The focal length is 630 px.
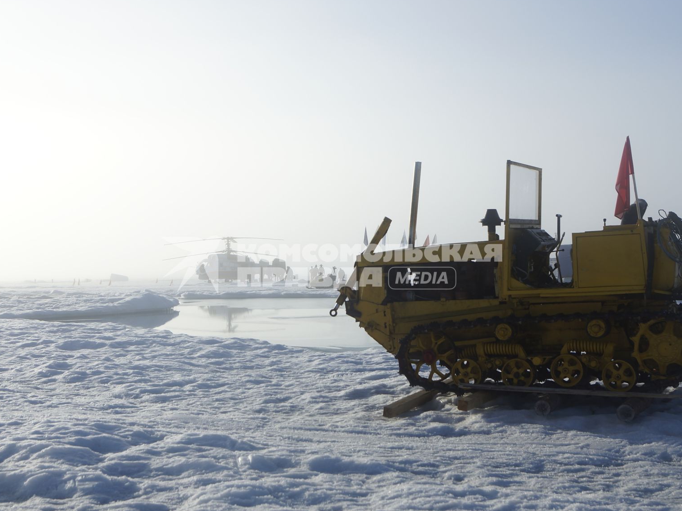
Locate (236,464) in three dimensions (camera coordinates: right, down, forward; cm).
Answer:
(-81, 162, 482)

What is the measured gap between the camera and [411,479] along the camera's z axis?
15.0 ft

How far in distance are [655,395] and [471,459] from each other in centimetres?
227

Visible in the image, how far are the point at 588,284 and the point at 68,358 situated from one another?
319 inches

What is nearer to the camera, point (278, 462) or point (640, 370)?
point (278, 462)

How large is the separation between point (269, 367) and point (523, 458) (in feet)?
19.4

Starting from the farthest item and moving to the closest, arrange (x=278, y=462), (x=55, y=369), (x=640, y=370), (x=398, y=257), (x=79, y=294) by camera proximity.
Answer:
(x=79, y=294)
(x=55, y=369)
(x=398, y=257)
(x=640, y=370)
(x=278, y=462)

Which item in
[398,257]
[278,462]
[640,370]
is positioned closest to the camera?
[278,462]

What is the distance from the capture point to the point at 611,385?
6.54 meters

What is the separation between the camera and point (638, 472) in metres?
4.83

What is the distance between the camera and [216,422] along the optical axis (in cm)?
654

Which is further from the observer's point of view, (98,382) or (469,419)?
(98,382)

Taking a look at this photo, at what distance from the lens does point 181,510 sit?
3.78 metres

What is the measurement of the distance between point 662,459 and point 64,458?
475 cm

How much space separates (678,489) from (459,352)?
119 inches

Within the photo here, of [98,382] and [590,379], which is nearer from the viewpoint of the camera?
[590,379]

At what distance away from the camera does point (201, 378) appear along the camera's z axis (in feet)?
30.0

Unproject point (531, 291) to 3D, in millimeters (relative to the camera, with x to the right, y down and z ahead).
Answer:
(2055, 389, 6832)

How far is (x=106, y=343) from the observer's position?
1200 centimetres

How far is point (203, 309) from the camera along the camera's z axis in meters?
27.0

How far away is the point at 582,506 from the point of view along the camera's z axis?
155 inches

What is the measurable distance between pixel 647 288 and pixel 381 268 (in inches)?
115

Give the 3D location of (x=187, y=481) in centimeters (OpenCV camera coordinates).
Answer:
(-108, 158, 437)
